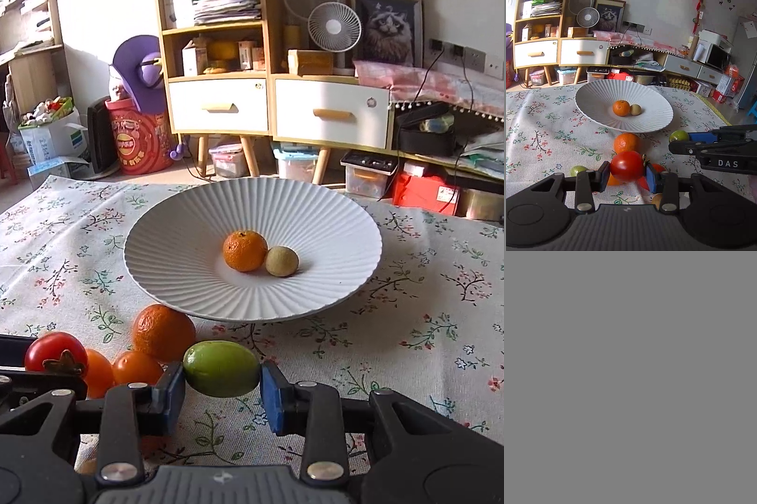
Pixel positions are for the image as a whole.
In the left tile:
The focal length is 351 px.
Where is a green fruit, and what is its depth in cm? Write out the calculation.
Location: (221, 368)
Opposite edges: (221, 340), (221, 397)
Size in pixels = 397 - 340 = 57 px
Physical size ~ 2.4 cm
Depth = focal length * physical size / size in pixels = 351 * 2.4 / 57 = 14.8 cm
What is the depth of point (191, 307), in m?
0.220
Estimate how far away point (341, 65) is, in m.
0.938
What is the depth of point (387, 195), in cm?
107.7
